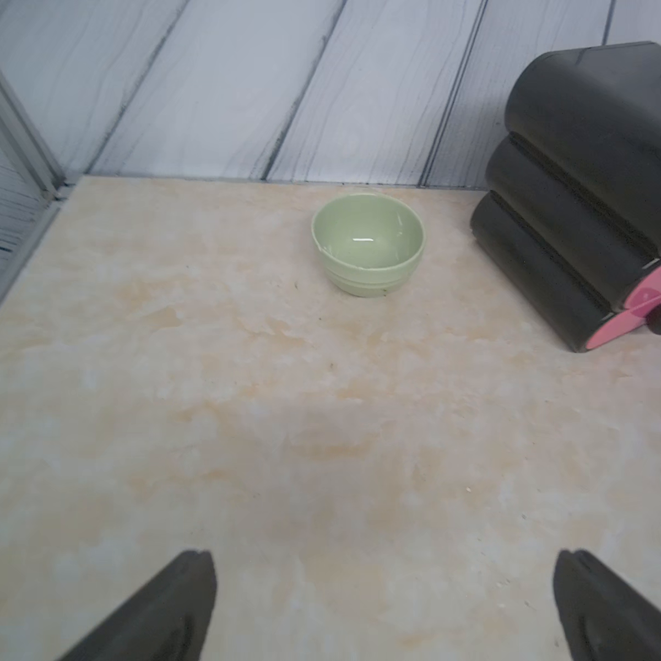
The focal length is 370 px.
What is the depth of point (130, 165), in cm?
47.1
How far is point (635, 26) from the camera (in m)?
0.408
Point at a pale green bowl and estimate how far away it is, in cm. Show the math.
Location: (363, 281)
Edge pixels: (321, 262), (421, 222)
Size in pixels = sqrt((421 - 321)^2 + (262 - 222)^2) = 108 px
Actual size: about 10.8 cm
Depth = focal length * actual size / size in pixels = 370 * 10.8 / 108 = 37.0 cm
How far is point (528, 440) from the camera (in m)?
0.314
